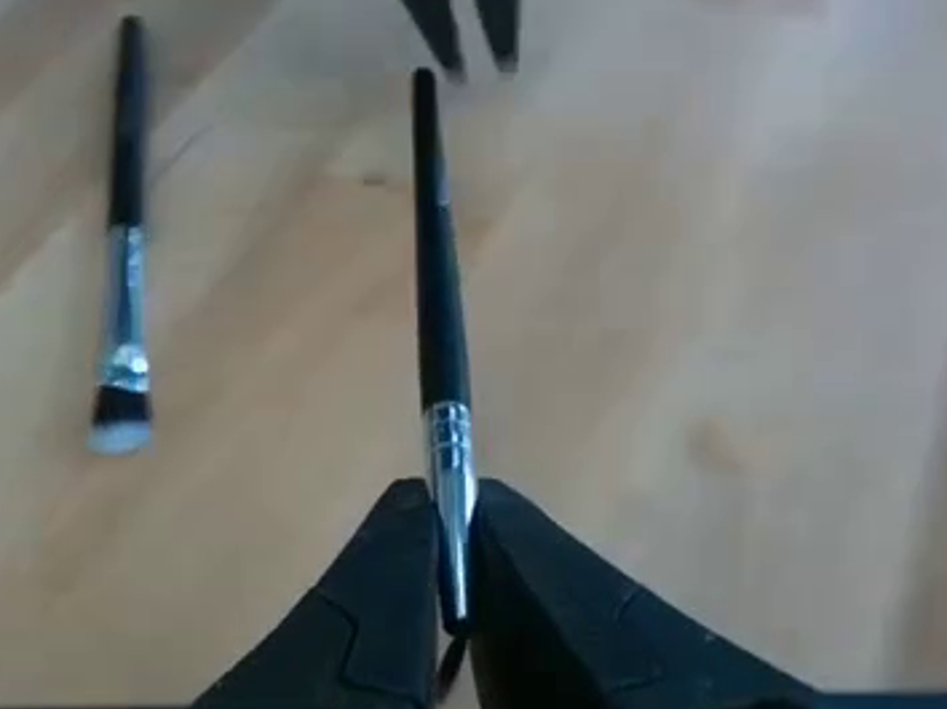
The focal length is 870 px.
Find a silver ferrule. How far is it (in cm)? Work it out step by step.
Location: (453, 480)
Edges: (446, 402), (465, 620)
Apparent size = √((465 − 446)² + (620 − 402)²) = 219 px
Real size ≈ 2.7 cm
Depth = focal length × real size / apparent size = 870 × 2.7 / 219 = 10.7 cm
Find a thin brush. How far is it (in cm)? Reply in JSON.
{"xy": [121, 426], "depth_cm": 15.7}
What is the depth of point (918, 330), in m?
0.155
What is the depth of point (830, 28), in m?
0.206
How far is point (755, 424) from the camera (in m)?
0.148
